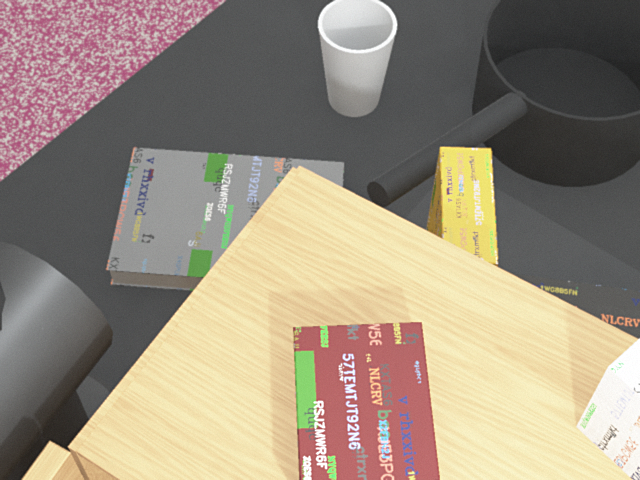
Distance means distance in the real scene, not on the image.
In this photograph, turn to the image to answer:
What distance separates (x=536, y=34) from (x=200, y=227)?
1.228 feet

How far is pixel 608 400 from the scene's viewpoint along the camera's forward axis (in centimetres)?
53.7

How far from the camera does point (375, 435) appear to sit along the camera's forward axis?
0.549 m

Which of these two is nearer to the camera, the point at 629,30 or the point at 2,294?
the point at 2,294

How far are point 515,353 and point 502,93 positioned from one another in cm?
33.5

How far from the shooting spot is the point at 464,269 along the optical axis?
2.087 ft

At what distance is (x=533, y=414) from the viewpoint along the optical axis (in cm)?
58.5

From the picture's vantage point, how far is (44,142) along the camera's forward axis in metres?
2.091

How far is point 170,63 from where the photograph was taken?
1.005m

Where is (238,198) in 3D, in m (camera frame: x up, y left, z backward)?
(0.035, 0.069, -0.892)

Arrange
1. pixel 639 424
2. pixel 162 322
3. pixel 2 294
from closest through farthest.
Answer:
pixel 639 424 → pixel 2 294 → pixel 162 322

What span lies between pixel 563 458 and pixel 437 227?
21.5 centimetres

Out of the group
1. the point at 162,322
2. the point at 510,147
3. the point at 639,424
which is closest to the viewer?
the point at 639,424

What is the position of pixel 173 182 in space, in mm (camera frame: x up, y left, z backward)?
(49, 125, -900)

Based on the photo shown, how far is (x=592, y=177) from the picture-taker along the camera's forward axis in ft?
3.017

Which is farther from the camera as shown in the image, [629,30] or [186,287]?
[629,30]

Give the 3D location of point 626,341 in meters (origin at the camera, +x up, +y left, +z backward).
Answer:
(-0.059, -0.177, -0.611)

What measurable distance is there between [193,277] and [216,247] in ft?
0.104

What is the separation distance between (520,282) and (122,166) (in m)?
0.435

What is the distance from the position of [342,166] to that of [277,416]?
1.204ft

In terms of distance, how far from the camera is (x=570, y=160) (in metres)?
0.897

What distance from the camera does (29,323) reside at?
24.07 inches

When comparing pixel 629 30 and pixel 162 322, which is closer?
pixel 162 322
